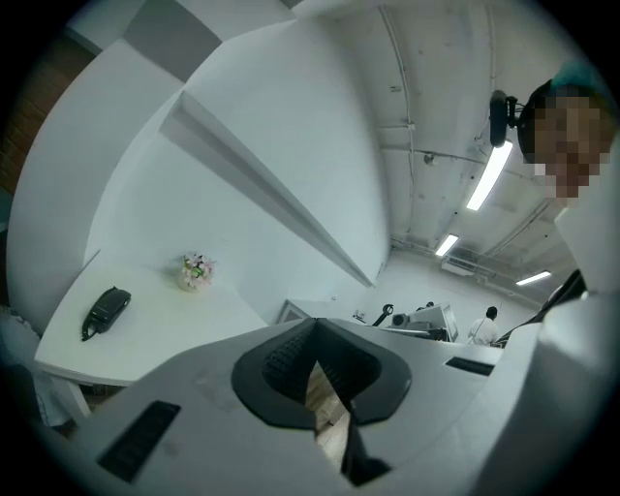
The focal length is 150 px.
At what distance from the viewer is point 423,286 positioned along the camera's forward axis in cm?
380.3

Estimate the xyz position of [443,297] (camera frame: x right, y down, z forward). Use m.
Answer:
(3.975, 1.552, 3.434)

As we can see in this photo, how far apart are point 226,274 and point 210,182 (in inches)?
21.59

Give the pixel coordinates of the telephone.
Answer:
[107, 310]

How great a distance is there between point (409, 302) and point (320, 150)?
4729mm

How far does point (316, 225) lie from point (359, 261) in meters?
1.314

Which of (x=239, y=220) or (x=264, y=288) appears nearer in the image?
(x=239, y=220)

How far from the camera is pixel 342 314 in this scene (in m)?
1.864

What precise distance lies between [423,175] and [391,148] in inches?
31.46

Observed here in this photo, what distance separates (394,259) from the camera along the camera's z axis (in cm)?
447.2

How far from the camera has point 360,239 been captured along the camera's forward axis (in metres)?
2.057

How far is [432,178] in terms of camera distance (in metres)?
1.867

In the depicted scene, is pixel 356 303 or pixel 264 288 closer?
pixel 264 288

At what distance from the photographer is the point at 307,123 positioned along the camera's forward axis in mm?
775

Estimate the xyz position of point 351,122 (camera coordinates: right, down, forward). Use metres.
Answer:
(0.366, -1.176, 1.110)

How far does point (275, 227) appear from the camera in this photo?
1.046m

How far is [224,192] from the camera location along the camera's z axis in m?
0.699
